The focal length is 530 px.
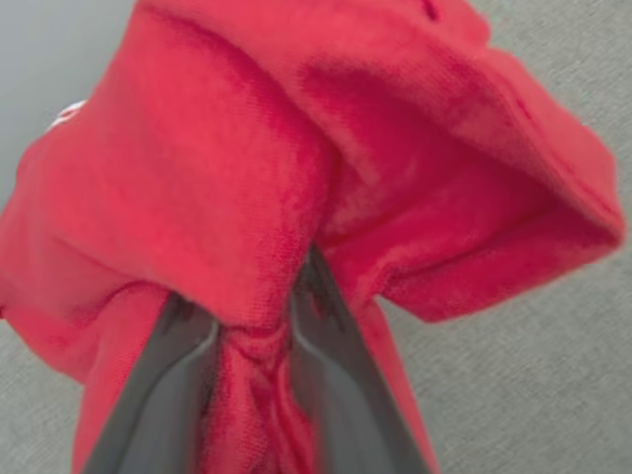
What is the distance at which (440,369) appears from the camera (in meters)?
0.237

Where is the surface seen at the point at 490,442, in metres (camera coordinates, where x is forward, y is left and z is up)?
(0.226, -0.069, -0.082)

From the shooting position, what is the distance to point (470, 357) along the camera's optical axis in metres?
0.237

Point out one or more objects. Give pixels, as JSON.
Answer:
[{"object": "red garment", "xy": [238, 152]}]

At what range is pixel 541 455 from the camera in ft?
0.728

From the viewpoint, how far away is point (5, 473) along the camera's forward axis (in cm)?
25.5

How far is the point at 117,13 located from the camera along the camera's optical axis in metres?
0.472

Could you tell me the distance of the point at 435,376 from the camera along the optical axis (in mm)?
237

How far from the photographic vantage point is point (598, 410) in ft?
0.736

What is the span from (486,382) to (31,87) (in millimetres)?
471

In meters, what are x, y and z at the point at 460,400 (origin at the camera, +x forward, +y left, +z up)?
(0.232, -0.059, -0.068)

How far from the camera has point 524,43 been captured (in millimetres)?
287

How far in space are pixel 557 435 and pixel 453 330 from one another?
54 mm
